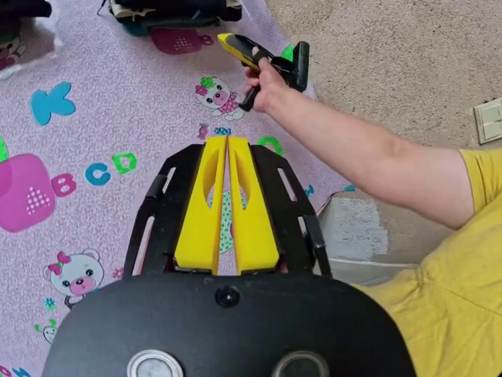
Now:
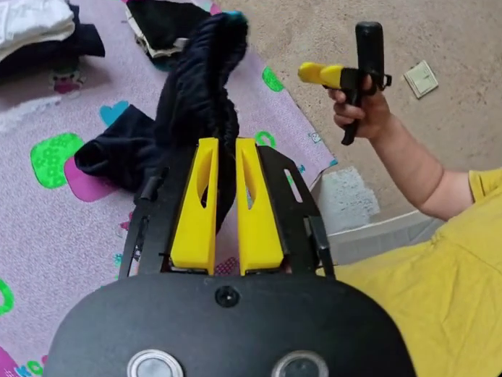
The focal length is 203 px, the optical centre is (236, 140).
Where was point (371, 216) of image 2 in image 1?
[375, 255]
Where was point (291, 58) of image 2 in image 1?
[326, 40]
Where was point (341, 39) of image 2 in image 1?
[403, 30]
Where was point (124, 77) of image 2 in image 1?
[76, 44]
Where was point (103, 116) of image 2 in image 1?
[33, 108]
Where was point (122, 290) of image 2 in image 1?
on the gripper
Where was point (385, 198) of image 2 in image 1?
[397, 243]
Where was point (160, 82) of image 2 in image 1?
[126, 54]
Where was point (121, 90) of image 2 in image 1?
[67, 65]
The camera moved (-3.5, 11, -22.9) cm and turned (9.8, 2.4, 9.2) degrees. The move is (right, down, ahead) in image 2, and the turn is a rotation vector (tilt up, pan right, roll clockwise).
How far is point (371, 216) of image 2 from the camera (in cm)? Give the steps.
Match in image 1: (375, 255)
Lens distortion: too large to triangulate
Estimated depth ≈ 79.7 cm
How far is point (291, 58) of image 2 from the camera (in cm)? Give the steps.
Match in image 1: (326, 40)
Lens distortion: too large to triangulate
Estimated depth ≈ 83.1 cm
